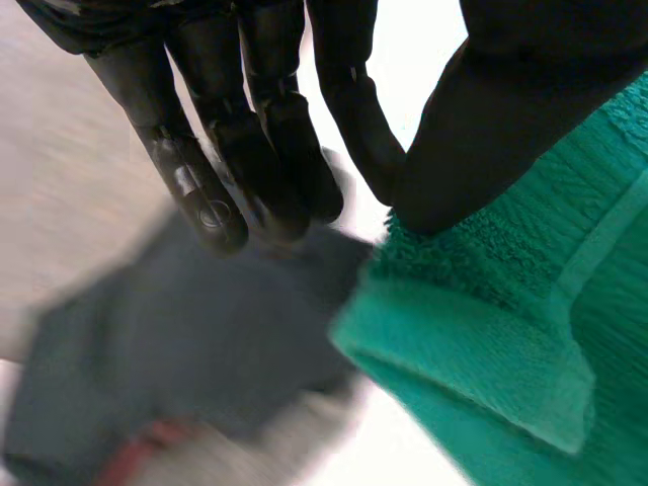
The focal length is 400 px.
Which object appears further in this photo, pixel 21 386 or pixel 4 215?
pixel 4 215

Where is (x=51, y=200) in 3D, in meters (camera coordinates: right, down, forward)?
(-0.385, -0.064, 0.553)

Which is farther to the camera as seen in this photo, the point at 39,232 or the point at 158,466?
the point at 39,232

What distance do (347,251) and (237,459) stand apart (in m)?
0.16

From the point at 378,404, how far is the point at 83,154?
54.4 centimetres

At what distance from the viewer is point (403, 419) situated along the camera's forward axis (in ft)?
0.68

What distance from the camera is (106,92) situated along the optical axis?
21.58 inches

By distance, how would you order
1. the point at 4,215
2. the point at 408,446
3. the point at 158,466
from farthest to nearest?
1. the point at 4,215
2. the point at 158,466
3. the point at 408,446

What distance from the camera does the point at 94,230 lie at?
58.7 centimetres

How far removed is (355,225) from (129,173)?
16.72 inches

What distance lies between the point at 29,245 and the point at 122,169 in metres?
0.17

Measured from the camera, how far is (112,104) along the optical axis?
1.822 feet

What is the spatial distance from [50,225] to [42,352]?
0.30 m

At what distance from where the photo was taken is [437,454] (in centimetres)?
18.7

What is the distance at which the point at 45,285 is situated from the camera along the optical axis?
578mm

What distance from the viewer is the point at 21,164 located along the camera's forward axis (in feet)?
1.73

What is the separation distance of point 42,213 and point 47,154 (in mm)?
82

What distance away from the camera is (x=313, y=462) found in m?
0.23

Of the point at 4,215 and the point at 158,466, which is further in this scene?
the point at 4,215

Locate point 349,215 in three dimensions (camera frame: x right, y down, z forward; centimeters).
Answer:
(2.0, -2.6, 33.0)

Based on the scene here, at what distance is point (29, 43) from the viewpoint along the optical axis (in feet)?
1.64

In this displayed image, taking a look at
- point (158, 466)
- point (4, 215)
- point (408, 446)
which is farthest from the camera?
point (4, 215)

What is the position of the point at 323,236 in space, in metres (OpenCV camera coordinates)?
(-0.001, -0.006, 0.222)
